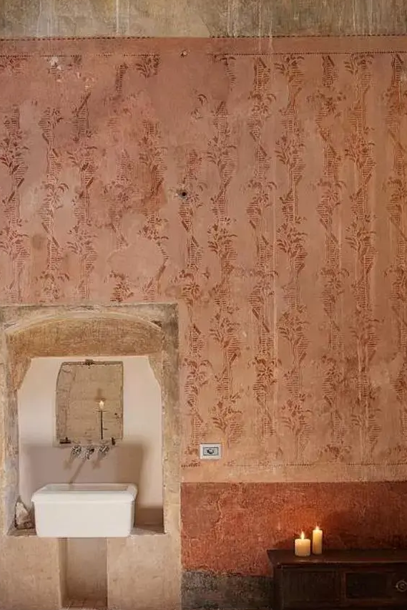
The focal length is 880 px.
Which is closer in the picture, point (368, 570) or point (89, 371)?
point (368, 570)

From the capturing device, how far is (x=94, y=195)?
6.19 m

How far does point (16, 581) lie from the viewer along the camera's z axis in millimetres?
6115

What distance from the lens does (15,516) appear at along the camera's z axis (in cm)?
646

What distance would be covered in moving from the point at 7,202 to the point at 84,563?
2.80 m

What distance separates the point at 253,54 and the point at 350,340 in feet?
6.98

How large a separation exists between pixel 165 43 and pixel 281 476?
3148mm

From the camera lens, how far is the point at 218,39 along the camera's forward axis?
20.4 ft

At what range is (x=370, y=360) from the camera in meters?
6.22

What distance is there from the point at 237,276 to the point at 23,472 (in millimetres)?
2290

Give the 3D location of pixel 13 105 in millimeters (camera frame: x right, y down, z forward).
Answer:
(-1353, -1415, 6177)

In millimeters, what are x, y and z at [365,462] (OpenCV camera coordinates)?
(1120, 1088, 6185)

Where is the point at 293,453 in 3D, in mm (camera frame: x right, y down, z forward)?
(621, 1031, 6170)

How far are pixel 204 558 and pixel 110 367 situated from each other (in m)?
1.62

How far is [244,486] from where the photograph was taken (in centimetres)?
615

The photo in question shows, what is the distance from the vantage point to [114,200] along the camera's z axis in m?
6.19

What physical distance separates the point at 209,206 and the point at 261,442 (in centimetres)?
169

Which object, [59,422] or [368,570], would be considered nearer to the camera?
[368,570]

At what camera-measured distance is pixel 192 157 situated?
621 centimetres

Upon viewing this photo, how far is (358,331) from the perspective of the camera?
20.4 feet
